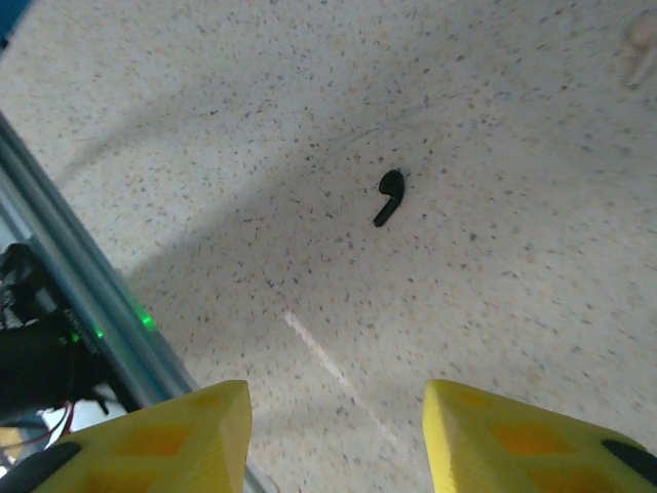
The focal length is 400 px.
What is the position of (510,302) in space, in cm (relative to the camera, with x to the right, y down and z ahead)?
(9.3, 2.7, 20.6)

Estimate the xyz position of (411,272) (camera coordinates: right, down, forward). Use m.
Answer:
(0.045, 0.012, 0.223)

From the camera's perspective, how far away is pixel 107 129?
0.30 meters

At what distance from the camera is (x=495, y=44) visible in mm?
210

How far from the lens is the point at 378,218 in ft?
0.74

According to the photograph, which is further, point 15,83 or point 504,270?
point 15,83

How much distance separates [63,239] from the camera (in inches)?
12.48

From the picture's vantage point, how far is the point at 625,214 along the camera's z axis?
18.9 cm

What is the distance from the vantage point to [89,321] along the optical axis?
0.30m

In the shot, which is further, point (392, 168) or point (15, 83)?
point (15, 83)

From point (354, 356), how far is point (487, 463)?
178 millimetres

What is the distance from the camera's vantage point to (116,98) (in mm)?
299

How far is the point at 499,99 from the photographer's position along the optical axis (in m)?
0.21

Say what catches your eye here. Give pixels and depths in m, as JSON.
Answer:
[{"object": "metal rail", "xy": [73, 267], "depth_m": 0.312}]

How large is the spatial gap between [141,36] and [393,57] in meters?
0.19

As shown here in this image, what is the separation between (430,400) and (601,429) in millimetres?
31

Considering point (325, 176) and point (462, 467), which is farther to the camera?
point (325, 176)

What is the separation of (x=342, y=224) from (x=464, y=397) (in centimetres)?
16.5
